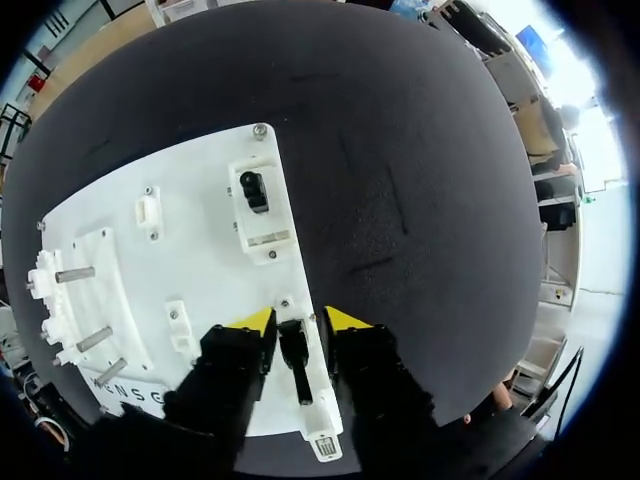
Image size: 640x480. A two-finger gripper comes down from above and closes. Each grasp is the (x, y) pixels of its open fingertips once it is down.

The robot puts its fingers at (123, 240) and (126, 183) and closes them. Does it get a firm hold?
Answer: No

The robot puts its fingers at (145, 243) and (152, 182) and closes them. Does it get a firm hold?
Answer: Yes

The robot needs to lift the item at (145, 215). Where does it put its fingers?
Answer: [[133, 217], [171, 211]]

